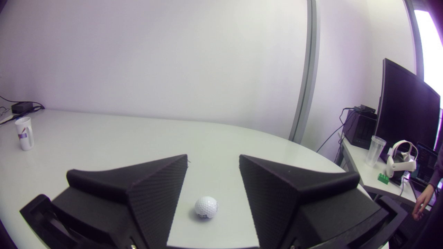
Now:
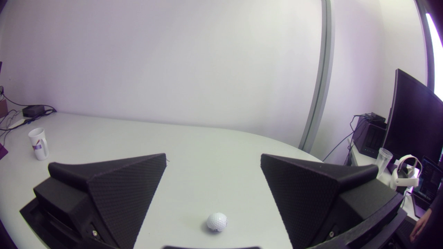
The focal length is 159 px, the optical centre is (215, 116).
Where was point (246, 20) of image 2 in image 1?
[232, 16]
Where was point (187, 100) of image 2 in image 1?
[174, 94]
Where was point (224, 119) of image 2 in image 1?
[212, 114]
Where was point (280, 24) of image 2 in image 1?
[266, 20]
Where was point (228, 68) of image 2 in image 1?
[215, 63]
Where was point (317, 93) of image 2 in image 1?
[304, 84]
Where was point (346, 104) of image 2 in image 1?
[335, 99]
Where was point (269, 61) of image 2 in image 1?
[255, 55]
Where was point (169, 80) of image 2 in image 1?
[157, 74]
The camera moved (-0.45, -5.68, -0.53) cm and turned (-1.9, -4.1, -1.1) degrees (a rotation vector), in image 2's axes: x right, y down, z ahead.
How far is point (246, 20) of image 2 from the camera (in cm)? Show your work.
Same point in image 1: (232, 16)
Lens distortion: too large to triangulate
Depth ≈ 67.5 cm
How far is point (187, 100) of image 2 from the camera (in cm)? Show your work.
Same point in image 1: (174, 94)
Lens distortion: small
Corrected for the turn = (174, 94) rotated by (1.9, 4.1, 1.1) degrees = (186, 88)
Shift in y = 88 - 100 = -12 px
Pixels from centre = 88 - 116 = -28 px
Depth = (focal length × move down - pixels from centre × move ahead) / shift = (159 × (-5.68) - (-28) × (-0.53)) / (-12) = (-903.12 - 14.84) / (-12) = -917.96 / (-12) = 76.5 cm
